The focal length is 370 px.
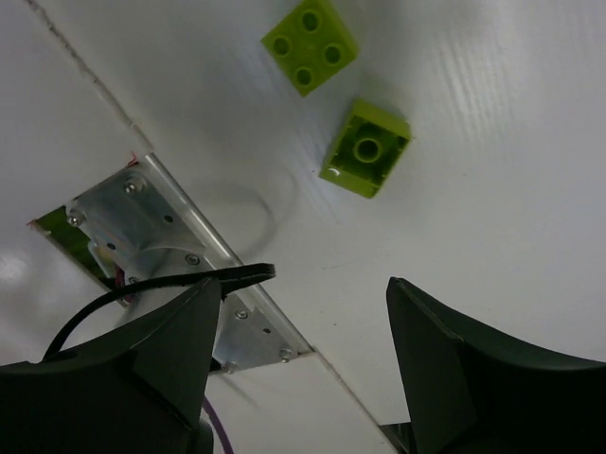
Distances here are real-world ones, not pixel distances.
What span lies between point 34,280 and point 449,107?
0.350 meters

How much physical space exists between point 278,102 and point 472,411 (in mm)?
168

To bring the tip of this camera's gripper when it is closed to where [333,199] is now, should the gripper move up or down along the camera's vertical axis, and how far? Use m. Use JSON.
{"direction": "up", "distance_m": 0.041}

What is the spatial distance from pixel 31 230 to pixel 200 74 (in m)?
0.192

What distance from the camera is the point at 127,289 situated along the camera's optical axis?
0.255m

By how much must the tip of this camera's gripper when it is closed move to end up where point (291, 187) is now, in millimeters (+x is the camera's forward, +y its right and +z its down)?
(78, -9, -48)

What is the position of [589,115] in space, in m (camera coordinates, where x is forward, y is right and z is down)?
(0.177, 0.134, -0.056)

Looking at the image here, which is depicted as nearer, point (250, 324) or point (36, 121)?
point (36, 121)

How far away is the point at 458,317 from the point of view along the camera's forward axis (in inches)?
3.90

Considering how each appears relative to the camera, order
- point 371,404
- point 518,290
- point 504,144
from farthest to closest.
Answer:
1. point 371,404
2. point 518,290
3. point 504,144

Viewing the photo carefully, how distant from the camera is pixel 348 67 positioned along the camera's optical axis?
0.593 feet

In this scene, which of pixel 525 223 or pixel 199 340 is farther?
pixel 525 223

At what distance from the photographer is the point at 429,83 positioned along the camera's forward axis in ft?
0.588

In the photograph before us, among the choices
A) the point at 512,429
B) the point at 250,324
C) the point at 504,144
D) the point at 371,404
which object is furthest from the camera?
the point at 371,404

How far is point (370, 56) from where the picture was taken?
0.578 ft

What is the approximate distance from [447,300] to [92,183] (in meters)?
0.253

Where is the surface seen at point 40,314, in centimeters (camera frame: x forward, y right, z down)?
(34.9, -25.6, 7.9)

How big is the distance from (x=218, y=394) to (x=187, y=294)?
301mm

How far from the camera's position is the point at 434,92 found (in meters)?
0.181

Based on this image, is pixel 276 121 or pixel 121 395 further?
pixel 276 121

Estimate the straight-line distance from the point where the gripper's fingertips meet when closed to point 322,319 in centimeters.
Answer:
15.5

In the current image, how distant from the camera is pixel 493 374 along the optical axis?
0.217 feet

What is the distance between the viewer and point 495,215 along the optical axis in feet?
0.710

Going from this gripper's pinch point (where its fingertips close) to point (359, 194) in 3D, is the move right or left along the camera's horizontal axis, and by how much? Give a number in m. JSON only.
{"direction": "right", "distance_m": 0.029}

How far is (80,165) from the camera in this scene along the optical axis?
0.769 ft

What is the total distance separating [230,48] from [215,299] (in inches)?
4.91

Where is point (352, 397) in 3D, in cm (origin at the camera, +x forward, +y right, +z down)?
(34.9, 4.0, 15.6)
